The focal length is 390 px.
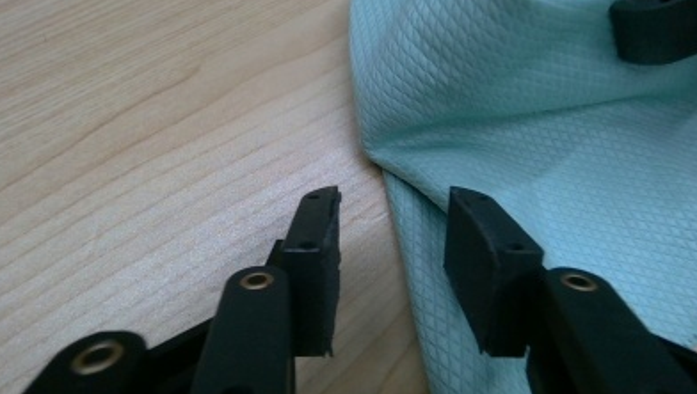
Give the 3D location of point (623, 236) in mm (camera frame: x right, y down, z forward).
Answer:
(75, 11, 104)

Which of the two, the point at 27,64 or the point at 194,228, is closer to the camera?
the point at 194,228

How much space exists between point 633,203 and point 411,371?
82 mm

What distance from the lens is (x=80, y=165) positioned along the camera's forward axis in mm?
129

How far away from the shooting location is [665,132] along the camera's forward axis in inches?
5.42

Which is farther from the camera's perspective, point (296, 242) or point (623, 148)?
point (623, 148)

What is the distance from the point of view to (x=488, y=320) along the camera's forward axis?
0.073 meters

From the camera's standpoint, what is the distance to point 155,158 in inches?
5.12

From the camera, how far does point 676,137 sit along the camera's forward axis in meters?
0.137

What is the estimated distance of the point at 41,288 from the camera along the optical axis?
11.3 centimetres

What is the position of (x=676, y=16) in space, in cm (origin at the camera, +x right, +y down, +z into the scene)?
(8.0, -4.4, 9.2)

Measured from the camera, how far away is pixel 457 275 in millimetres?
87

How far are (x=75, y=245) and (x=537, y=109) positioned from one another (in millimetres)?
155

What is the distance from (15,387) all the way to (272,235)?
7.7cm

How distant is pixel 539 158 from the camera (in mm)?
125

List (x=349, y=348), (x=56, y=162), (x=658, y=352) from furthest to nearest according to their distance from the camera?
1. (x=56, y=162)
2. (x=349, y=348)
3. (x=658, y=352)

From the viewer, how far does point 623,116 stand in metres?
0.138

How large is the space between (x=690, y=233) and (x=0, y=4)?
0.267 m

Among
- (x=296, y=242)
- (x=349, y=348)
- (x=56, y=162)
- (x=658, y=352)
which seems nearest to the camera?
(x=658, y=352)

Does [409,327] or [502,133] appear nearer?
[409,327]

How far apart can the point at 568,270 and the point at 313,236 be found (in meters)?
0.048

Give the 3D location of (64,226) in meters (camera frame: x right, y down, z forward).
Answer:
(-0.088, 0.009, 0.120)

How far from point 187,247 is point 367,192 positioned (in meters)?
0.058
